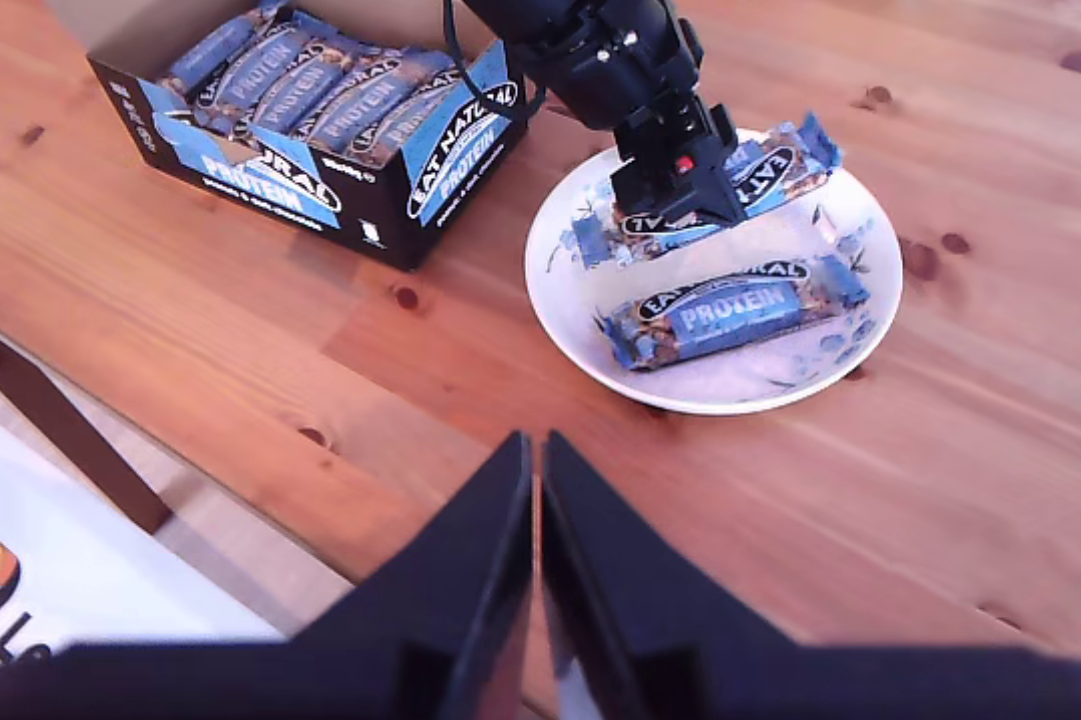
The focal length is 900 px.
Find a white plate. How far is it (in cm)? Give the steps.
Pixel: (763, 376)
Endpoints: (526, 269), (897, 304)
Span in pixels = √((897 - 526)² + (304 - 269)²) = 373 px
True span ≈ 18.8 cm
Distance from the camera = focal length · true span / span in pixels = 900 · 18.8 / 373 = 45.4 cm
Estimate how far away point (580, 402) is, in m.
0.472
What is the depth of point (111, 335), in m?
0.532
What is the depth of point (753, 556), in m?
0.413
